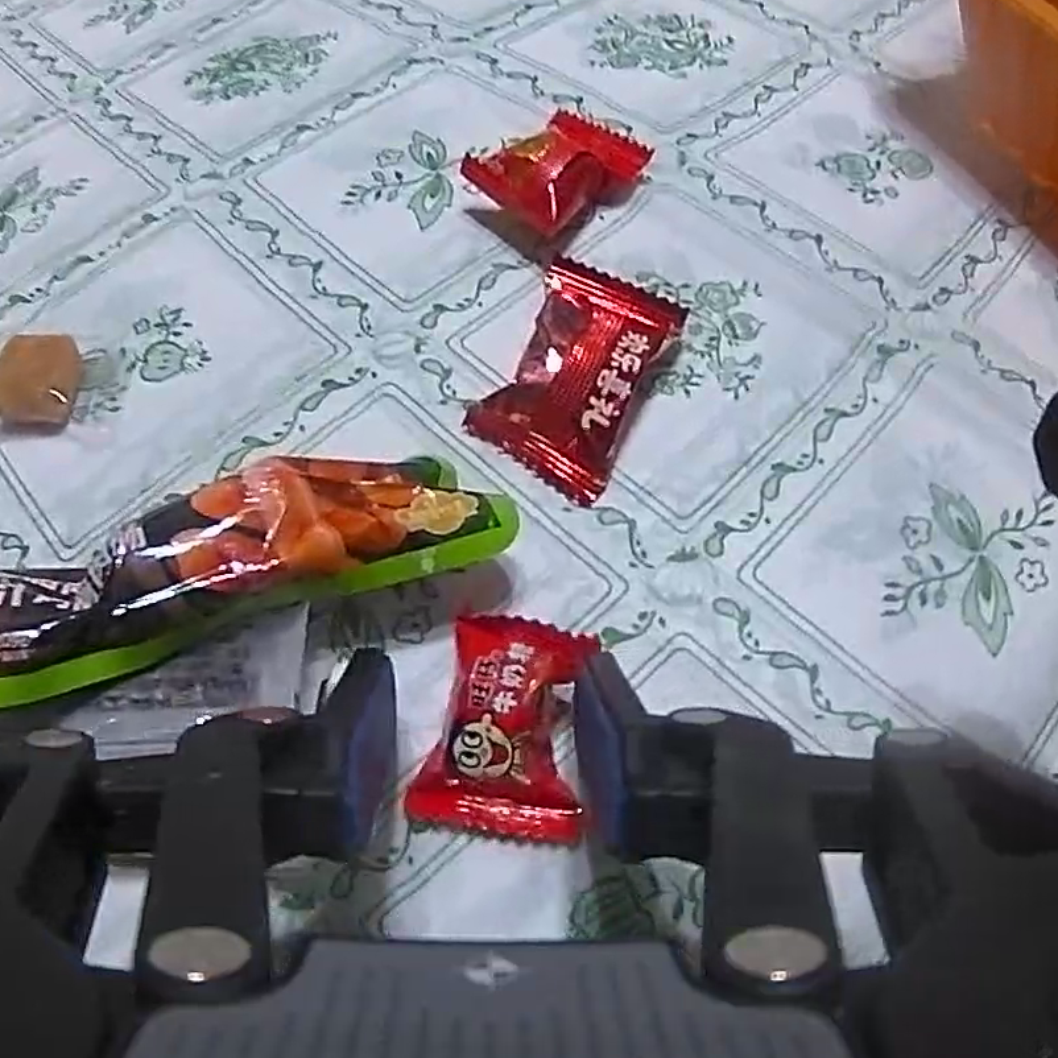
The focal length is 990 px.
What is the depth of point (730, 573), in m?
0.195
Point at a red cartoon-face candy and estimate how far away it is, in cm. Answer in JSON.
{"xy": [501, 731], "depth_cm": 16.4}
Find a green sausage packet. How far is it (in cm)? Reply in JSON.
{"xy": [198, 573], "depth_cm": 16.3}
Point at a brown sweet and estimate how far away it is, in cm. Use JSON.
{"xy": [33, 384], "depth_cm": 21.8}
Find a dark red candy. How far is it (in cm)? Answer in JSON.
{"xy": [581, 379], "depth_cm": 20.8}
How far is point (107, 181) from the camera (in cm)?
27.9
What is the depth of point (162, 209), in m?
0.269
